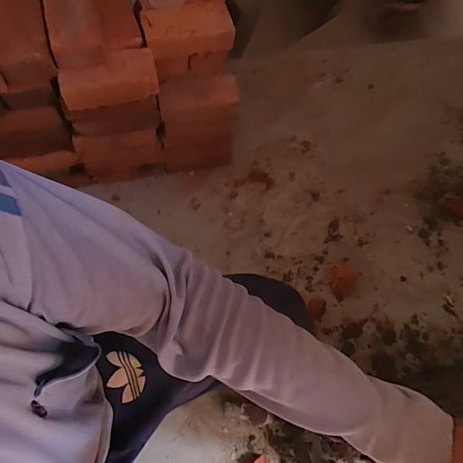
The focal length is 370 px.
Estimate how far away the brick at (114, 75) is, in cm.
60.2
